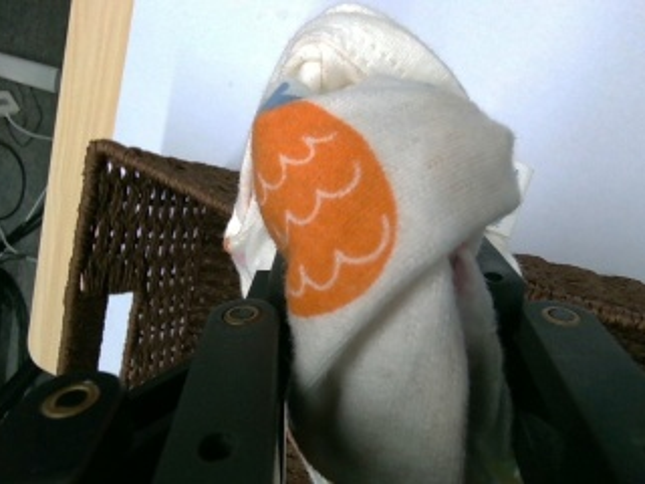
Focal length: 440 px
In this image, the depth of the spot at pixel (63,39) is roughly 134.8 cm.
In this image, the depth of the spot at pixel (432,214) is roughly 6.6 cm.
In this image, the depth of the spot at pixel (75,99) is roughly 41.5 cm.
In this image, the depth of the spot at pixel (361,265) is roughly 6.8 cm.
